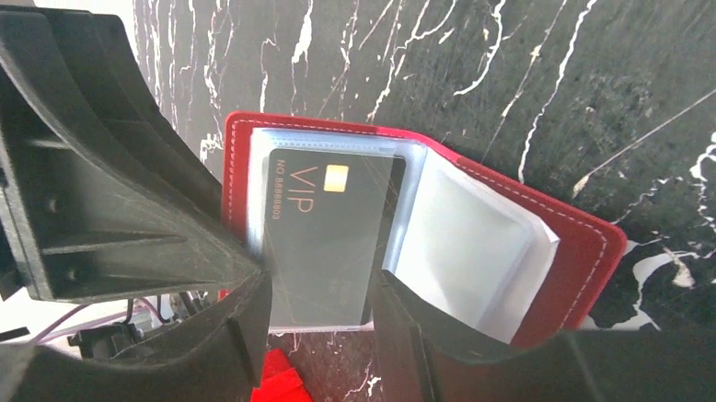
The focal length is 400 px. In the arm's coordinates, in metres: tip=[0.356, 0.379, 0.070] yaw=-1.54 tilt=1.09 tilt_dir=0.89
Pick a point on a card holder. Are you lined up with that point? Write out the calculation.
Card holder: at (593, 243)
Going straight down, the gripper lands at: (394, 256)
Offset right in the image ≈ 0.072 m
Offset up in the image ≈ 0.024 m
Image right, in the arm's axes = (cos(yaw), sin(yaw)) = (cos(-1.54), sin(-1.54)) = (0.031, -1.000)
Image up, in the arm's axes = (-sin(yaw), cos(yaw)) = (1.000, 0.031)
Move = offset right × image right + offset up × image up = 0.072 × (0.031, -1.000) + 0.024 × (1.000, 0.031) = (0.026, -0.071) m
Target = tip + move = (0.356, 0.379) + (0.026, -0.071) = (0.382, 0.308) m
Length of the move = √(0.026² + (-0.071)²) = 0.076 m
Lined up (within 0.02 m)? 0.076 ≥ 0.02, so no
